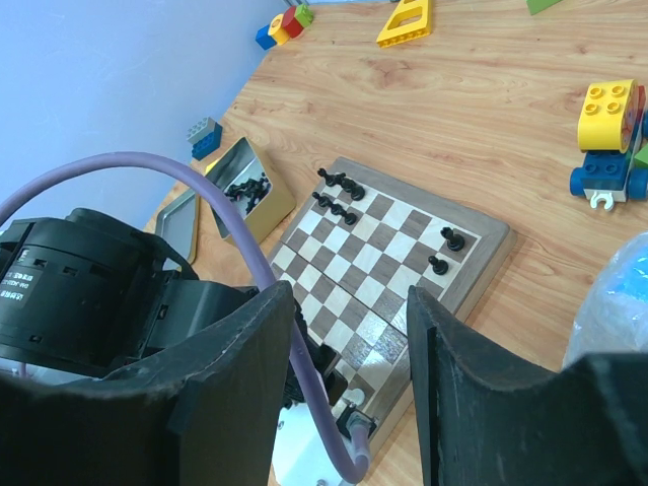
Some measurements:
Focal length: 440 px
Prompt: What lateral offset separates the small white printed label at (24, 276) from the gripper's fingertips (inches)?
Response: For the small white printed label at (24, 276): 6.6 inches to the left.

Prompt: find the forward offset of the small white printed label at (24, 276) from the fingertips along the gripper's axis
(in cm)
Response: That'd be 4.4 centimetres.

